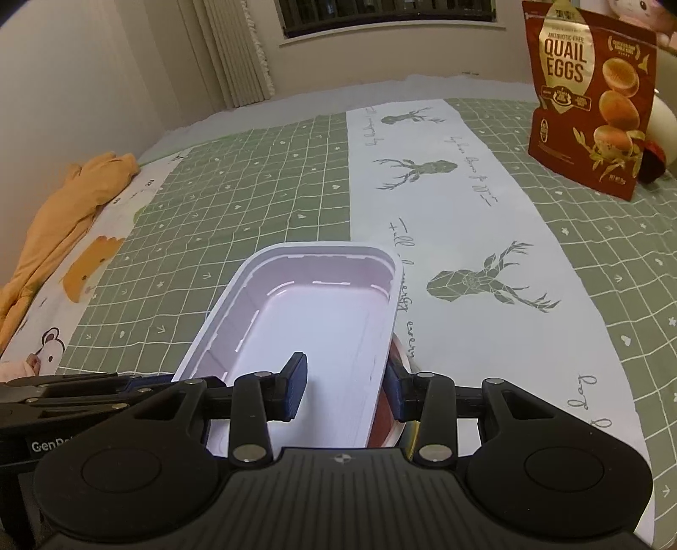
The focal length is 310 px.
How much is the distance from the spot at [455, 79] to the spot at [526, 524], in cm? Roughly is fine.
They're about 134cm apart.
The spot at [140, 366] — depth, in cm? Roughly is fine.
Estimated at 36cm.
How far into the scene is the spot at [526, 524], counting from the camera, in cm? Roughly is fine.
Roughly 3cm from the viewpoint.
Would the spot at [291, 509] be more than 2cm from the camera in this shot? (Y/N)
Y
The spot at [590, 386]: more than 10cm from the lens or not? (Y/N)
Y
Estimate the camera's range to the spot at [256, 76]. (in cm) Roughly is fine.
174cm, roughly.
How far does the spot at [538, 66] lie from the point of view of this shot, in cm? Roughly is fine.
Close to 41cm.
